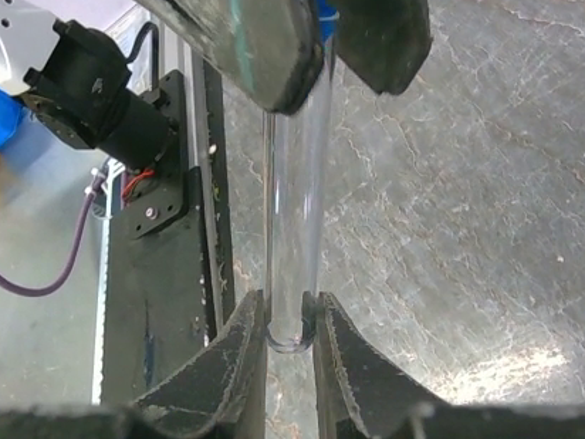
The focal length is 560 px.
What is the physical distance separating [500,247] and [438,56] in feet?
0.53

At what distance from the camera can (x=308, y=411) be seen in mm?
337

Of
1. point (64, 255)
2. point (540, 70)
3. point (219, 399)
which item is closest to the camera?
point (219, 399)

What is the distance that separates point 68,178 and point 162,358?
324 millimetres

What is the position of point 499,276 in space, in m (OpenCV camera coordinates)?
(0.114, 0.031, 0.304)

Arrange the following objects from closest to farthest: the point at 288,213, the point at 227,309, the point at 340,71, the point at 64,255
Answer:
the point at 288,213
the point at 227,309
the point at 340,71
the point at 64,255

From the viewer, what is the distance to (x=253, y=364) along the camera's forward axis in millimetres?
96

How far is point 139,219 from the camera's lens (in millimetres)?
518

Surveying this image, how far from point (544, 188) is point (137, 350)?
32.6 centimetres

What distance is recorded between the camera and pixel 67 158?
687 mm

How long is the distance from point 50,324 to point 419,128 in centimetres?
40.2

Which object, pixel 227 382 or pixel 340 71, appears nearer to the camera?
pixel 227 382

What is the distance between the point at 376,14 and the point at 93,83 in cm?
40.2

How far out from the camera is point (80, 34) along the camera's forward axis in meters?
0.45

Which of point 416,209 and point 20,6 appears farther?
point 20,6

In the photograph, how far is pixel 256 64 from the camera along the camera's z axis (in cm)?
8.5

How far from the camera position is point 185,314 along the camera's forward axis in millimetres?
437

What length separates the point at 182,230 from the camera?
48.3 centimetres

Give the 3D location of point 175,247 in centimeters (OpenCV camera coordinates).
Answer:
(-10.0, 2.5, 47.9)

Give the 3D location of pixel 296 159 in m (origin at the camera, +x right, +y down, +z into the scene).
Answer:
(0.001, -0.011, 0.103)

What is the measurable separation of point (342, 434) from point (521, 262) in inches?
10.52

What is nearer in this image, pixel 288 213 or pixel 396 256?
pixel 288 213

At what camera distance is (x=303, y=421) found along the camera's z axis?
1.105 feet
